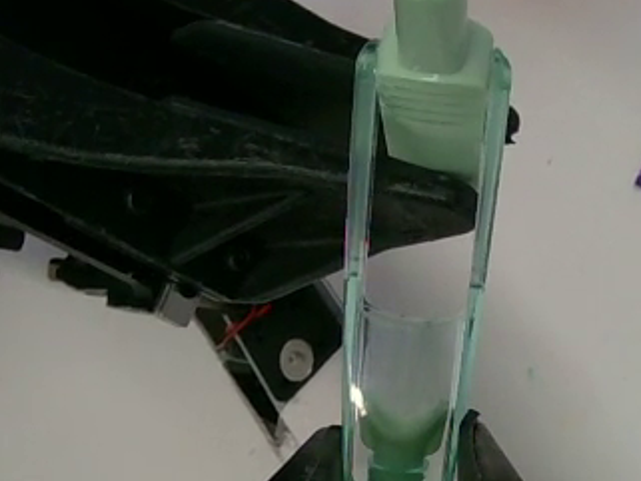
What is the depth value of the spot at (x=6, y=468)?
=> ~78.7 cm
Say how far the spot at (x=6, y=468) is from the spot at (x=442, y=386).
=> ~75.2 cm
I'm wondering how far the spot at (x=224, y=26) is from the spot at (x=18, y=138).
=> ~4.7 cm
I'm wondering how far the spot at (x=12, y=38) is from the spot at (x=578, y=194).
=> ~32.9 cm
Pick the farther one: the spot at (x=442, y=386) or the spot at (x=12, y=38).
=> the spot at (x=12, y=38)
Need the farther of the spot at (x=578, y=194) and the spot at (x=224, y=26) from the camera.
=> the spot at (x=578, y=194)
